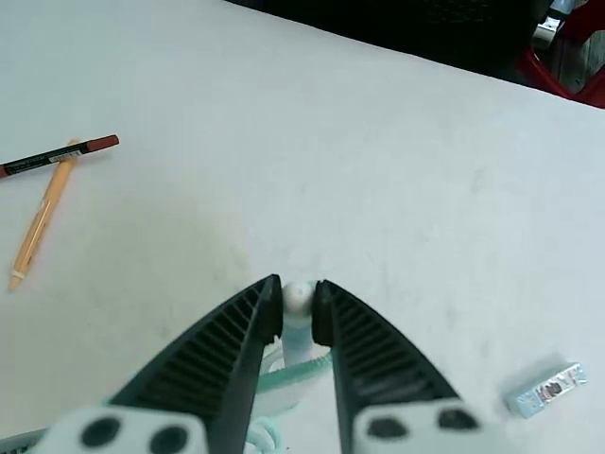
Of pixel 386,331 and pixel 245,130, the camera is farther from pixel 245,130.
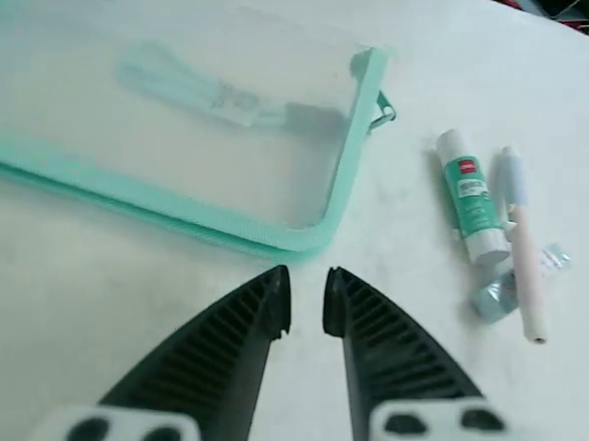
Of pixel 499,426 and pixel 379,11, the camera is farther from pixel 379,11.
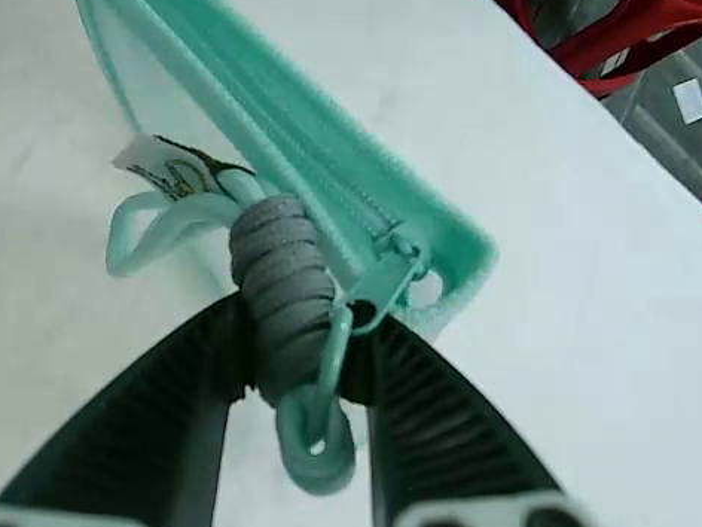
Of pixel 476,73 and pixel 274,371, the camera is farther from pixel 476,73.
